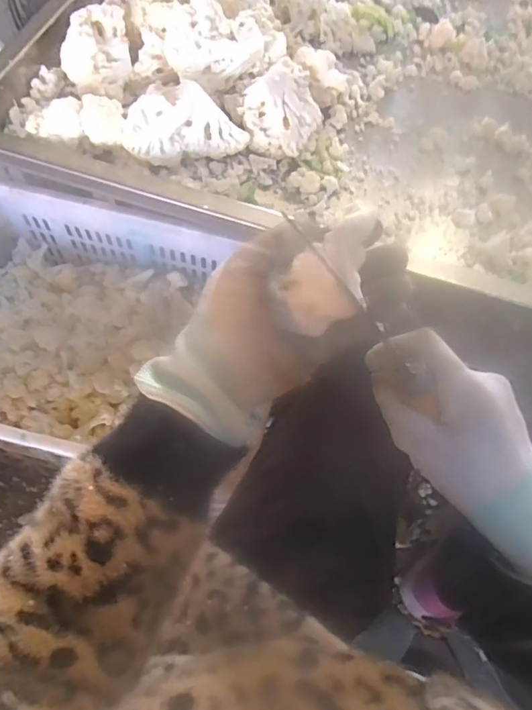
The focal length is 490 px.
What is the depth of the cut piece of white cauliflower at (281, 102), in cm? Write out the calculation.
Opposite edges: (282, 59), (282, 157)
True size: about 11.3 cm
Apparent size = 157 - 59 = 98 px
Depth = focal length * true size / apparent size = 490 * 11.3 / 98 = 56.5 cm
